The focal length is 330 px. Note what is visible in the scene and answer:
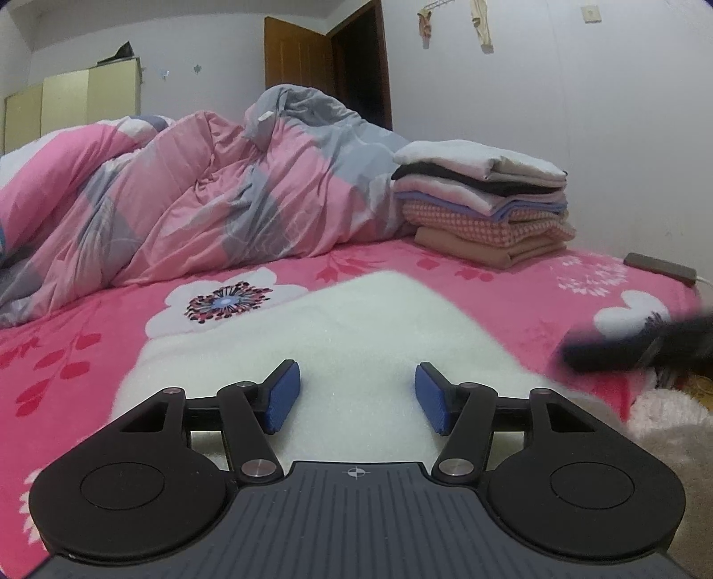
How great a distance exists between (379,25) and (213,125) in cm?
193.2

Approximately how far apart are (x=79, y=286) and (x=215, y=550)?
2.071 feet

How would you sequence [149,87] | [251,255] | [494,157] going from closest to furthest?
[494,157], [251,255], [149,87]

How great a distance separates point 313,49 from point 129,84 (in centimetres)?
149.6

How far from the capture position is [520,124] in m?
1.237

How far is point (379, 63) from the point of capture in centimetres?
190.9

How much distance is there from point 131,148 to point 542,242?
2.825 ft

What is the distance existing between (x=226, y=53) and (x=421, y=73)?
63.08 inches

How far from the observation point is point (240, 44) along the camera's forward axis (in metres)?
2.023

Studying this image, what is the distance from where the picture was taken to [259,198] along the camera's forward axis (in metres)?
0.554

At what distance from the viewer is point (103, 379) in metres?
0.250

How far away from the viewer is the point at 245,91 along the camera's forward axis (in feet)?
7.068

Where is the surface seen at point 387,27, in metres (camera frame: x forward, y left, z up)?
(1.723, -0.190, 1.804)

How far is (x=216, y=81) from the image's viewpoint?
2038 millimetres

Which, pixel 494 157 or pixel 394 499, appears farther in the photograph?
pixel 494 157

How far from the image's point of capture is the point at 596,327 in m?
0.266

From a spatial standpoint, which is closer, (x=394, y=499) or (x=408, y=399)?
(x=394, y=499)

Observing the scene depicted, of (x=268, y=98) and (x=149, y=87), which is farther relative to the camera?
(x=149, y=87)

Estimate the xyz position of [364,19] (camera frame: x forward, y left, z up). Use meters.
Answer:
(1.890, -0.034, 2.067)

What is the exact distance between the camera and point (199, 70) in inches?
76.58

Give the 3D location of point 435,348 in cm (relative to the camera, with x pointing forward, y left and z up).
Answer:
(16.4, -3.8, -2.8)

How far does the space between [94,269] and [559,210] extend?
83.9cm

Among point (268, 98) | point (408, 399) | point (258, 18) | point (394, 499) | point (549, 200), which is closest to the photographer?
point (394, 499)
